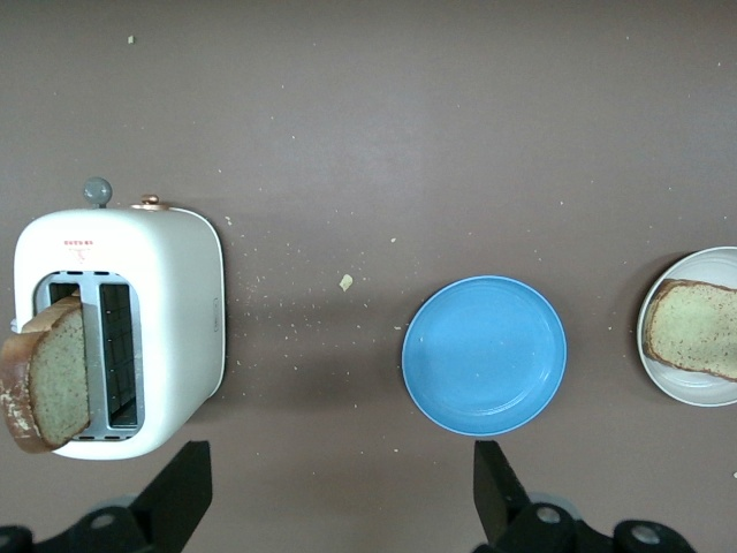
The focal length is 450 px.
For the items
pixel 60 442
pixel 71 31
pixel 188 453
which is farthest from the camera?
pixel 71 31

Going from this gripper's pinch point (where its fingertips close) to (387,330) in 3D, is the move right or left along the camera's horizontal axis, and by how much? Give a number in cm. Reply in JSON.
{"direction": "right", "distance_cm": 2.9}

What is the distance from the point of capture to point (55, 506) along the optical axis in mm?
568

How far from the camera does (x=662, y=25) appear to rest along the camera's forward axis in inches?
19.82

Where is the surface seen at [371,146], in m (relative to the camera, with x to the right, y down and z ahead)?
(-0.001, -0.155, 0.514)

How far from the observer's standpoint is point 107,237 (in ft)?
1.19

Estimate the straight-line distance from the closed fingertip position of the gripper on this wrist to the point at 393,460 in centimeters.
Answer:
44.1

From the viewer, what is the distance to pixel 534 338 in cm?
54.4

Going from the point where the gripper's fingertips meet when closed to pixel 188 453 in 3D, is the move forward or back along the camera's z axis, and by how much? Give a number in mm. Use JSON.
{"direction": "back", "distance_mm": 26}

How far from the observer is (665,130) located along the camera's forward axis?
520 millimetres

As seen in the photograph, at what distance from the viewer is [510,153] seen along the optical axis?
1.705ft

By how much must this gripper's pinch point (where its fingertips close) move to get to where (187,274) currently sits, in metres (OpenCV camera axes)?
(-0.163, -0.069, 0.253)

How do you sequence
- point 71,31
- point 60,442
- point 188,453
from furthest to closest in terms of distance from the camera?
point 71,31
point 60,442
point 188,453

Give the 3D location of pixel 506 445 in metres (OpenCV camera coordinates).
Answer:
(0.172, 0.211, 0.572)

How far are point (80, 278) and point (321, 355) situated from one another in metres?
0.27

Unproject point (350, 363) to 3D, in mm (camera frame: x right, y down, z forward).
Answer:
(-27, 101, 551)

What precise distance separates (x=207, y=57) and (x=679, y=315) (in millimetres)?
627

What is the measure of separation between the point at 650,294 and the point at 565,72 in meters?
0.28

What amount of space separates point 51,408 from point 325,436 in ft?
1.02

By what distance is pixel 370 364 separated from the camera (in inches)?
21.70

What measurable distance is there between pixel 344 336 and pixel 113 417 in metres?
0.25

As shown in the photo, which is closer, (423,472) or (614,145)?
(614,145)

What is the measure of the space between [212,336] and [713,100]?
0.63 m

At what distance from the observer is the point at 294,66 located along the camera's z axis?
0.50 meters

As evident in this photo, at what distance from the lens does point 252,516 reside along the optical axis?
1.892 ft

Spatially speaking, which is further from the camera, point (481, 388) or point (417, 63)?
point (481, 388)
